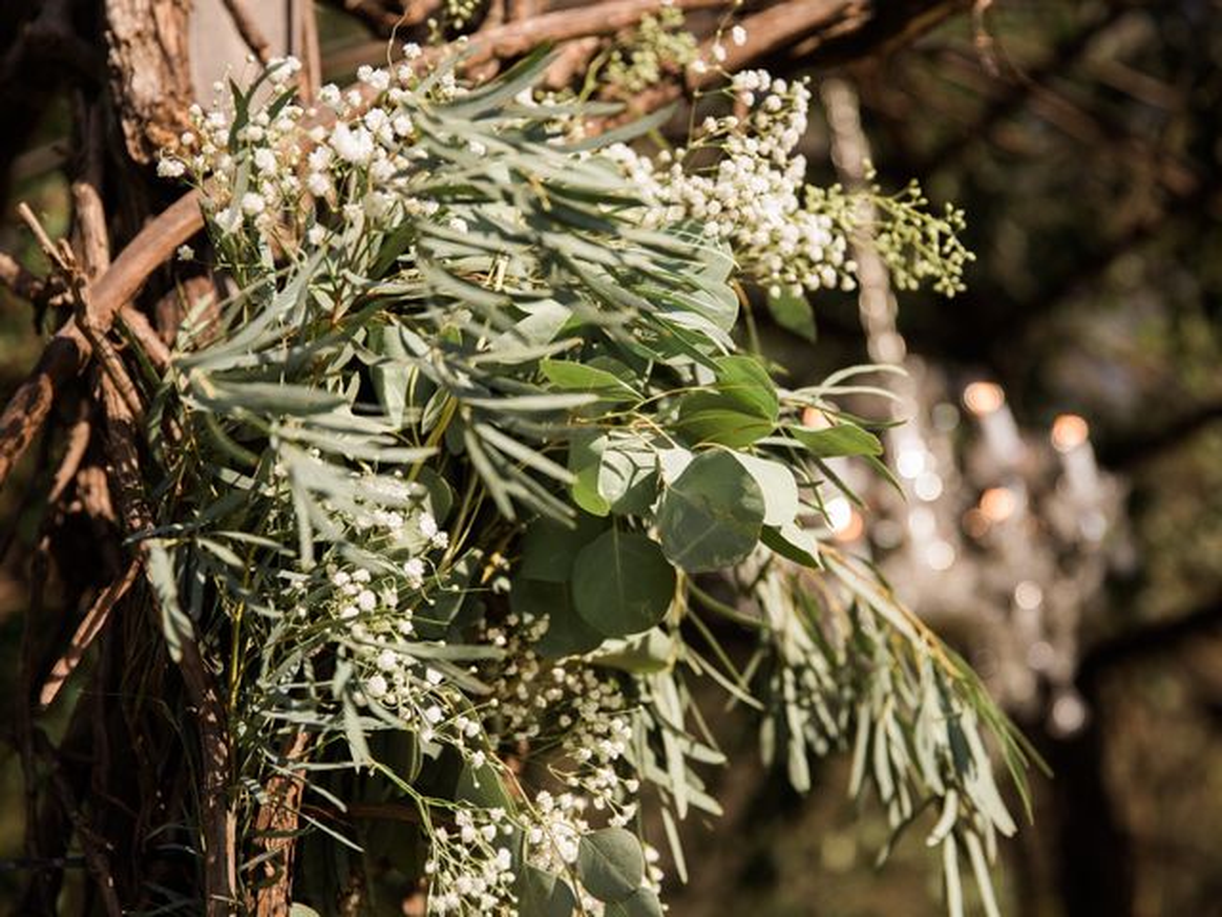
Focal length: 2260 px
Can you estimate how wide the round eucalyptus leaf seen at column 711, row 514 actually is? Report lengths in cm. It's about 5 cm across.
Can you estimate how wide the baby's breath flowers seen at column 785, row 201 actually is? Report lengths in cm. It's about 10 cm across.
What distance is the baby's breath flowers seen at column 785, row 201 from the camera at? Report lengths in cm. 117 cm or so.
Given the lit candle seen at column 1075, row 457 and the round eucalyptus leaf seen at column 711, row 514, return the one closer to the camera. the round eucalyptus leaf
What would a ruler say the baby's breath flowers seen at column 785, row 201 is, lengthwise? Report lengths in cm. 19 cm.
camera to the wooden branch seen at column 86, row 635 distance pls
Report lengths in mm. It's about 1056 mm away.
